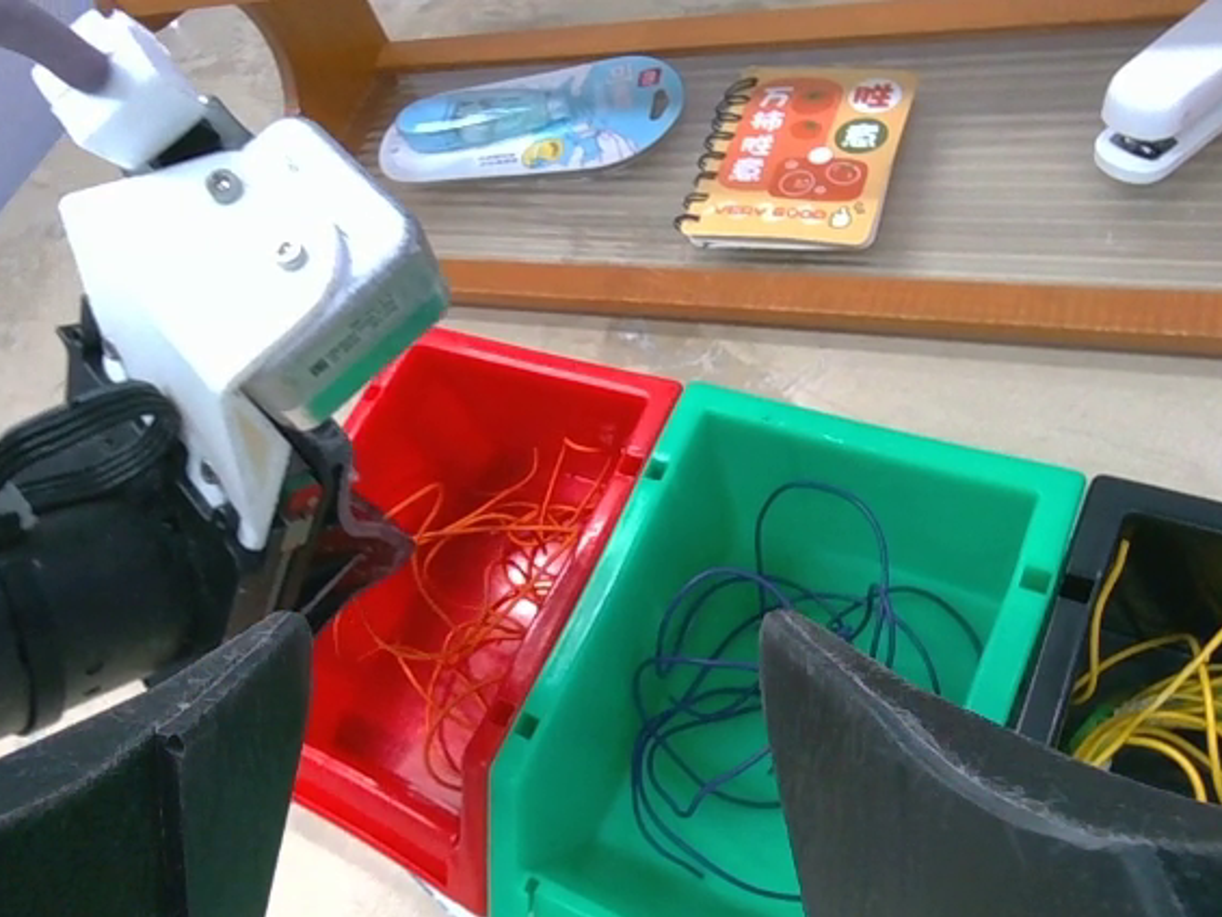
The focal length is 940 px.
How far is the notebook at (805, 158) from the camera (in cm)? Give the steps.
Physical size ≈ 8.1 cm
Endpoints: (703, 156), (891, 161)
Apparent size = sqrt((891 - 703)^2 + (161 - 156)^2) = 188 px
Distance = focal length * physical size / apparent size = 940 * 8.1 / 188 = 40.5 cm
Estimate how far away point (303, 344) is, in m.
0.162
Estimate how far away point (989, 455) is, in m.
0.264
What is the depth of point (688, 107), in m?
0.468
